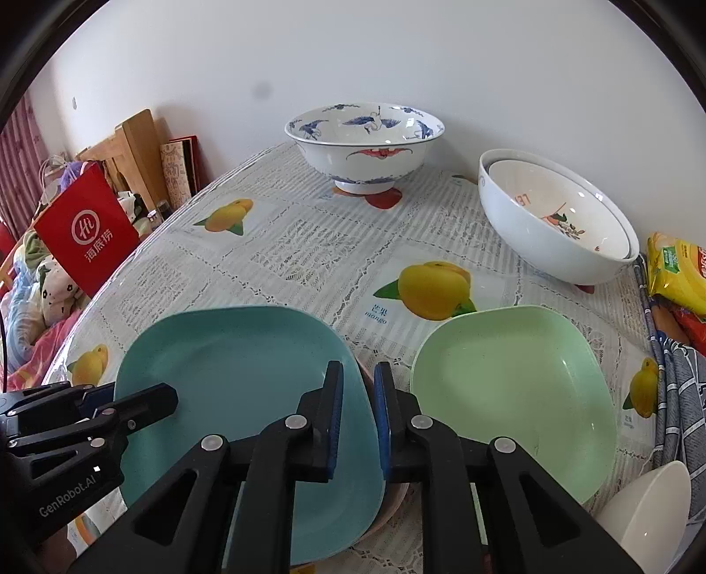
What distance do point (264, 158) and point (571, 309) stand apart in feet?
1.508

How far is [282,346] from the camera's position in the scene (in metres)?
0.161

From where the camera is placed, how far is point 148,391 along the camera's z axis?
10.6 centimetres

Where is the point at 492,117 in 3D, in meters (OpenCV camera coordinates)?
(0.178, -0.244, 0.268)

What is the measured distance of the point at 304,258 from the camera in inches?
9.30

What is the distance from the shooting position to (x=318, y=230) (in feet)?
0.852

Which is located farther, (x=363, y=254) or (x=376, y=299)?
(x=363, y=254)

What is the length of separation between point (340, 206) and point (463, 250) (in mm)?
139

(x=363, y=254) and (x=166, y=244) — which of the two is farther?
(x=166, y=244)

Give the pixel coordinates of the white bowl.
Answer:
[596, 247]

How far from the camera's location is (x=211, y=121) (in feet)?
1.505

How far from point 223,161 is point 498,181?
59.9 centimetres

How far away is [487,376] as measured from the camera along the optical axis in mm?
167

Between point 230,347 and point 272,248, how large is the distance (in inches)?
4.66

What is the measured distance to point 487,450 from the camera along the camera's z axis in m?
0.064

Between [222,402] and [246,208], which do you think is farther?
[246,208]

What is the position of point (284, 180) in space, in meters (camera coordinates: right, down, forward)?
(-0.098, -0.160, 0.329)

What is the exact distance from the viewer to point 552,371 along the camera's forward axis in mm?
163
